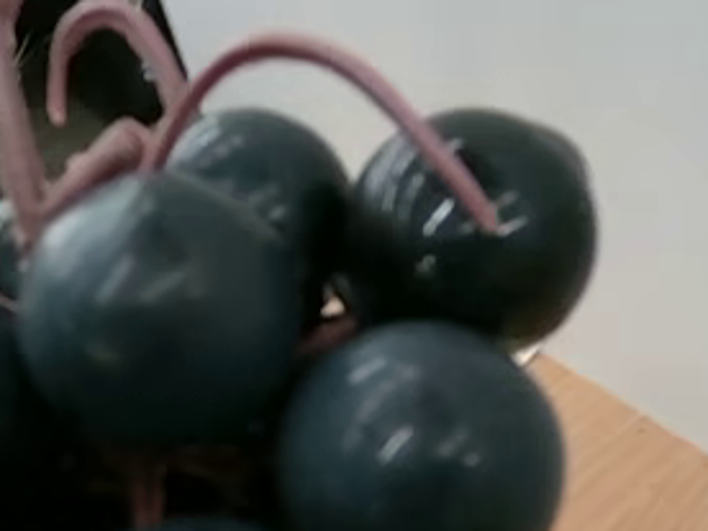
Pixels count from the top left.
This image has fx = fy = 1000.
camera to point (668, 321) distance pls
Use a full sentence. -> Judging by eye, point (668, 321) is 458 millimetres from the camera.
camera to point (647, 283) distance pls
Use a full sentence. -> Judging by eye, point (647, 283) is 456 millimetres from the camera.
camera to point (637, 496) distance pls
Use a full sentence. -> Judging by eye, point (637, 496) is 469 millimetres from the camera.
camera to point (334, 121) distance pls
Use a full sentence. -> Judging by eye, point (334, 121) is 613 millimetres from the camera.
camera to point (409, 470) distance pls
Use a full sentence. -> Judging by eye, point (409, 470) is 72 millimetres from the camera.
camera to point (483, 250) distance pls
Use a full sentence. -> Judging by eye, point (483, 250) is 84 millimetres from the camera.
